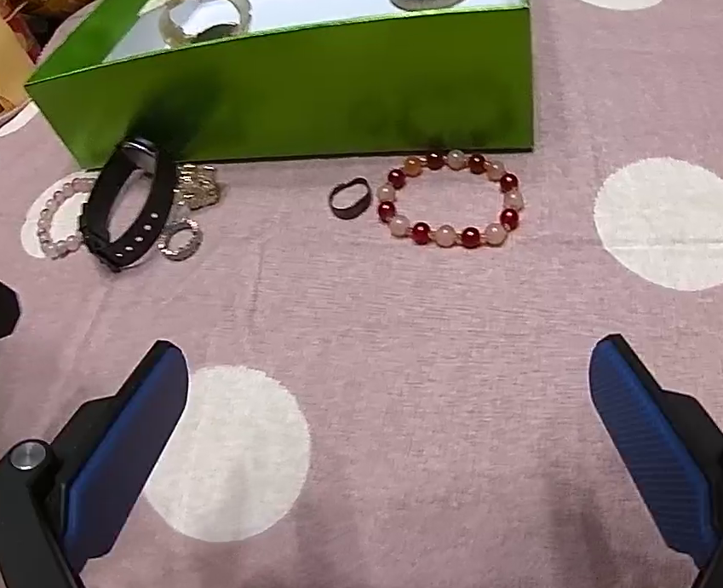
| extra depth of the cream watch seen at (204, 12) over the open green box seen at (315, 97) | 0.167 m |
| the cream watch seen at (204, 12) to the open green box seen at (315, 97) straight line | 0.251 m |
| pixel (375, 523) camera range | 0.160 m |
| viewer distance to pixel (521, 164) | 0.221 m |
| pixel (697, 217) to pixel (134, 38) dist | 0.373 m |
